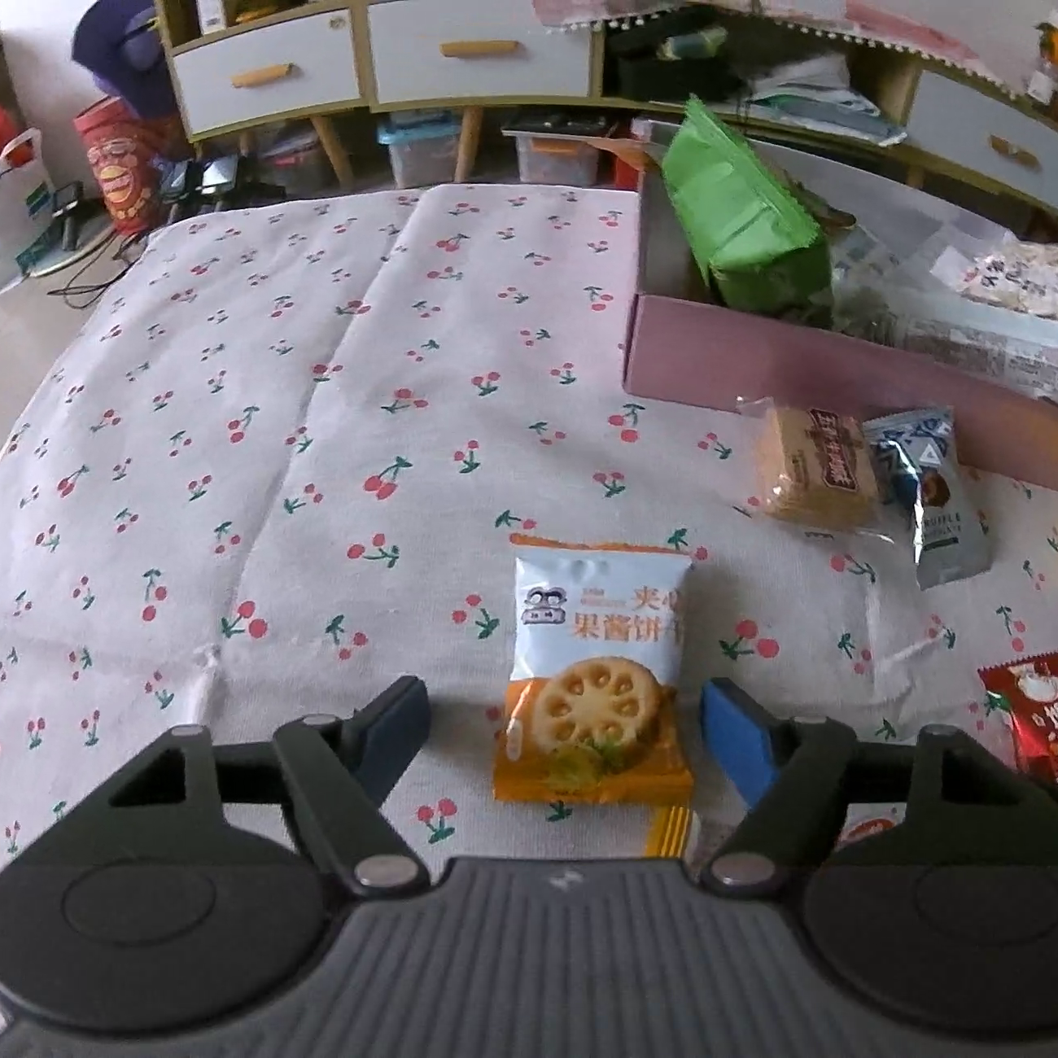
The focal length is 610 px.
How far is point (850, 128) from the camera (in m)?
0.729
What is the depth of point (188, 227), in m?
0.301
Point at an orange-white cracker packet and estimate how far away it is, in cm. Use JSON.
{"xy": [589, 729], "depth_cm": 13.9}
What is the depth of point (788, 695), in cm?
15.7
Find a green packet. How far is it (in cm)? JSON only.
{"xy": [756, 244], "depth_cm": 14.0}
